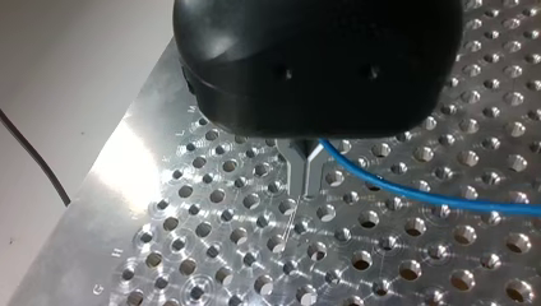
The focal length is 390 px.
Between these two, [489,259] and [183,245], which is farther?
[183,245]

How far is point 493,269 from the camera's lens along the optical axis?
15.7cm

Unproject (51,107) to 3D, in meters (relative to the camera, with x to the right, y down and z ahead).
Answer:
(-0.667, -0.161, 1.170)

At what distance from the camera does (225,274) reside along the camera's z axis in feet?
0.599

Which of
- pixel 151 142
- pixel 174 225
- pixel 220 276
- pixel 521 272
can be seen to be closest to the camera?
pixel 521 272

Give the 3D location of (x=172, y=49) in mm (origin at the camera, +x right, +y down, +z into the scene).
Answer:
(-77, -86, 296)

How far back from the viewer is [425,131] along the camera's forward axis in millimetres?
201

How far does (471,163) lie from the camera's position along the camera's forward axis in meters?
0.187

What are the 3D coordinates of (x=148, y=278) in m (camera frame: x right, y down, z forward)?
(-0.061, 0.058, 0.191)

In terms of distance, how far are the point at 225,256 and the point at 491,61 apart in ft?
0.589

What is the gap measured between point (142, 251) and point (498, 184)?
175mm

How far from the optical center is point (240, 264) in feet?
0.603

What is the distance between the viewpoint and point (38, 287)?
203mm

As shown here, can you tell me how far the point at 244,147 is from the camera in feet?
0.738

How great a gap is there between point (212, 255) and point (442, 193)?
4.44 inches

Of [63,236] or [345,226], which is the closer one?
[345,226]

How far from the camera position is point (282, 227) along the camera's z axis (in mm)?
189

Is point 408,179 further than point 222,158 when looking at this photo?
No

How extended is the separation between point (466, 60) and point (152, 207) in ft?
0.641

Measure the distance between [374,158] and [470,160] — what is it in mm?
44

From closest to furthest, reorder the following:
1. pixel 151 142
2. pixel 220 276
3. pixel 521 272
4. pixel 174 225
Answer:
pixel 521 272 → pixel 220 276 → pixel 174 225 → pixel 151 142

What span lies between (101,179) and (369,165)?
15.9 centimetres

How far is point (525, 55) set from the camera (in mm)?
213
